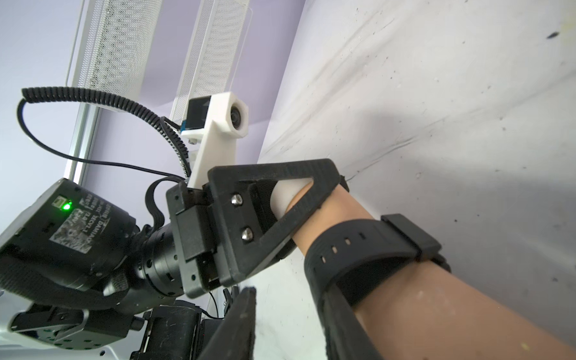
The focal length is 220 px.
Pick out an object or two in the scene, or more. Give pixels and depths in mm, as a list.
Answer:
- black rubber watch [366,239]: 95 mm
- peach mannequin forearm [466,319]: 77 mm

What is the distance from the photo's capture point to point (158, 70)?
51.1 centimetres

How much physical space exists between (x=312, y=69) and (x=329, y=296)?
389 millimetres

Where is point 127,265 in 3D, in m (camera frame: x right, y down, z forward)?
(-0.123, 0.061, 0.166)

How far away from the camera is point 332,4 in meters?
0.383

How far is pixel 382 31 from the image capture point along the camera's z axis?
233 millimetres

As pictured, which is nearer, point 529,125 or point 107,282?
point 529,125

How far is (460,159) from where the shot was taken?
13.3cm

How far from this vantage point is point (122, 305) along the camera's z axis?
0.562ft

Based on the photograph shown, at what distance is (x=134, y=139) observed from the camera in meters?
0.533

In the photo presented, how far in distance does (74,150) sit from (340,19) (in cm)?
61.0

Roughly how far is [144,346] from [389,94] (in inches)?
16.43

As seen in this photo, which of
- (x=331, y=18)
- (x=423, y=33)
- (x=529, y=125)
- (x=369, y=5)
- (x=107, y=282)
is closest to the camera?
(x=529, y=125)

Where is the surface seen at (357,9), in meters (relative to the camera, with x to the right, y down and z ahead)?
(0.096, -0.220, 0.294)

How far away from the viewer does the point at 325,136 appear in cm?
28.7

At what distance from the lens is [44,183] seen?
49.0 centimetres

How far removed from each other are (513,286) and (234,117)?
0.201m
